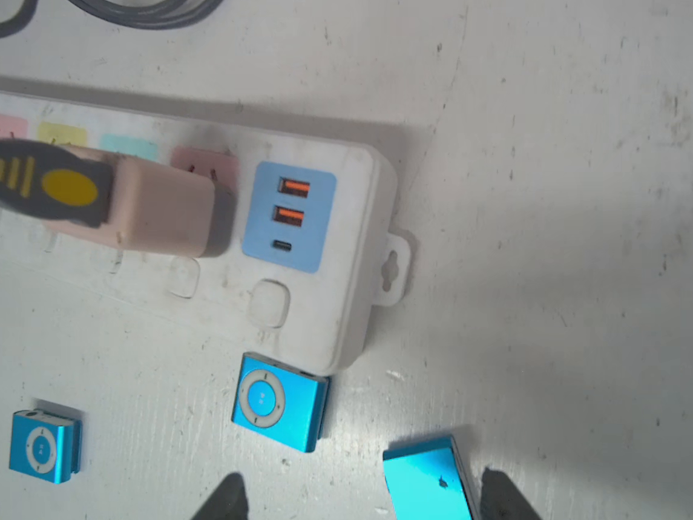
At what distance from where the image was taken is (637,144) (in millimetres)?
143

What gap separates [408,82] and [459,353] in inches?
4.07

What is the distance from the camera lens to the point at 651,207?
14.1 centimetres

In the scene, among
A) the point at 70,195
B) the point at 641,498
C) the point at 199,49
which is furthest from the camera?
the point at 199,49

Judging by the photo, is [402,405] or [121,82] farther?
[121,82]

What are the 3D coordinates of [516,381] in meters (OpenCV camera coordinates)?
(0.062, 0.041, 0.151)

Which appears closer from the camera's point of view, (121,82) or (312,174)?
(312,174)

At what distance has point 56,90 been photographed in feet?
0.747

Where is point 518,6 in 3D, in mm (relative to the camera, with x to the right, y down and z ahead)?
(65, -90, 156)

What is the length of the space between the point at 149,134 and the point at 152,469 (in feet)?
0.485

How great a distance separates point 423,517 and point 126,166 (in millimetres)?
148

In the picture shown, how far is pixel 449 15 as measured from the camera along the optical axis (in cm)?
16.4

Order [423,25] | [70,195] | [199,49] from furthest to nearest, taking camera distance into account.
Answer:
[199,49]
[423,25]
[70,195]

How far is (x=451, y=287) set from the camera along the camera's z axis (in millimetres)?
159

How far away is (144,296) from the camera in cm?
16.6

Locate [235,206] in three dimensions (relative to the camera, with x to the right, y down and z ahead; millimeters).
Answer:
(-43, -19, 155)

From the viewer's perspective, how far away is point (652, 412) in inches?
5.45

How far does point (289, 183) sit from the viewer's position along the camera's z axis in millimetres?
149

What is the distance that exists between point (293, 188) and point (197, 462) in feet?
0.426

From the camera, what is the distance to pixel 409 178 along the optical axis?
0.545 ft

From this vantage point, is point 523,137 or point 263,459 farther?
point 263,459

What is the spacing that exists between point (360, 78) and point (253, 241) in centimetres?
8.0

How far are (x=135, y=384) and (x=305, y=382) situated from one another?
0.101 m
